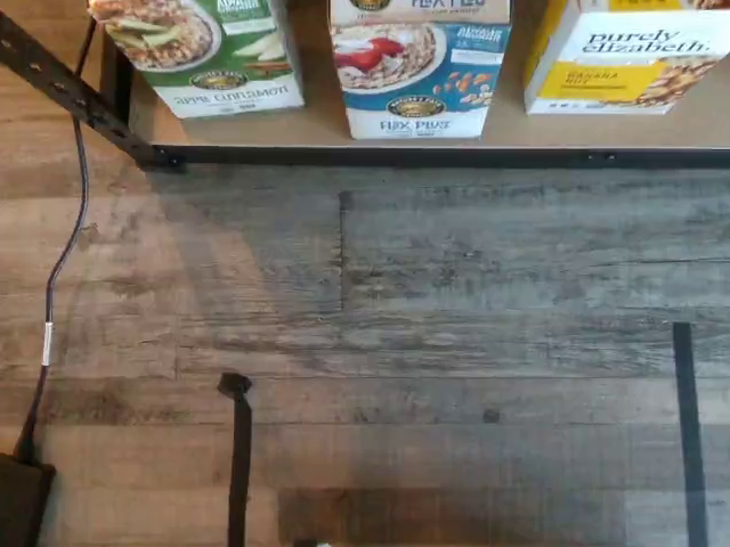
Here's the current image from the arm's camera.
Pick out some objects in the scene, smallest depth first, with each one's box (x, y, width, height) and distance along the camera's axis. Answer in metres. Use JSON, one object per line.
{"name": "blue oatmeal box", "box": [330, 0, 181, 139], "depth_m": 0.529}
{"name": "yellow white granola box", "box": [525, 0, 205, 114], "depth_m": 0.532}
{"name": "green oatmeal box", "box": [89, 0, 214, 119], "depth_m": 0.555}
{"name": "black metal shelf", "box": [0, 11, 730, 158], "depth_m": 0.600}
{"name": "black power adapter", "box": [0, 19, 96, 528], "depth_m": 0.718}

